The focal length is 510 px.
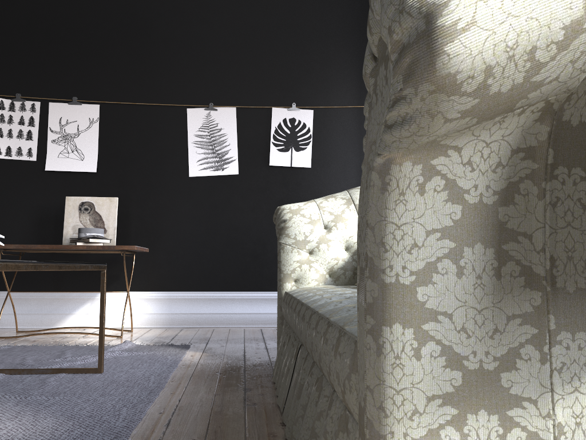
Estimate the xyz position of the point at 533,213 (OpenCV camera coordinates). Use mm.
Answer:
(350, -23, 738)

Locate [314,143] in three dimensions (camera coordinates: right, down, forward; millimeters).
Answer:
(209, -842, 4936)

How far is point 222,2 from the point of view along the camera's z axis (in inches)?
195

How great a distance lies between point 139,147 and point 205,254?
3.87 feet

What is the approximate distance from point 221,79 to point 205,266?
70.8 inches

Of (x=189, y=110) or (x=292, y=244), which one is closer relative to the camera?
(x=292, y=244)

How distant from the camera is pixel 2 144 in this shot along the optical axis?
15.2 feet

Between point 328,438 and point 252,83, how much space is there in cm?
428

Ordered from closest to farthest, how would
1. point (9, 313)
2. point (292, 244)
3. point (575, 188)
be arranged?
point (575, 188)
point (292, 244)
point (9, 313)

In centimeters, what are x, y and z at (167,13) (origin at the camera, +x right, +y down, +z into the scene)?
(-120, -209, 489)

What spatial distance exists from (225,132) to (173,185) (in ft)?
2.33

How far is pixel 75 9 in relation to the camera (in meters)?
4.81

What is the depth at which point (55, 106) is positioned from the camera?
4718 millimetres

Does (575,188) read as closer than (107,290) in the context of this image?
Yes

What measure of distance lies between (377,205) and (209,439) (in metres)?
1.19

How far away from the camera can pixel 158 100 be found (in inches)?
190

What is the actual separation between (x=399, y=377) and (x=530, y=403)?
0.63 feet

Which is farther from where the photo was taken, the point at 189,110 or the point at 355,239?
the point at 189,110

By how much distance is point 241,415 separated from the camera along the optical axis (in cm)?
189

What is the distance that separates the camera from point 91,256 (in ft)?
15.3

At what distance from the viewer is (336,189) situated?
4.92 m

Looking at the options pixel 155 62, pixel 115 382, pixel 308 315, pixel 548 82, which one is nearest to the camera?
pixel 548 82

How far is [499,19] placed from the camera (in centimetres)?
55
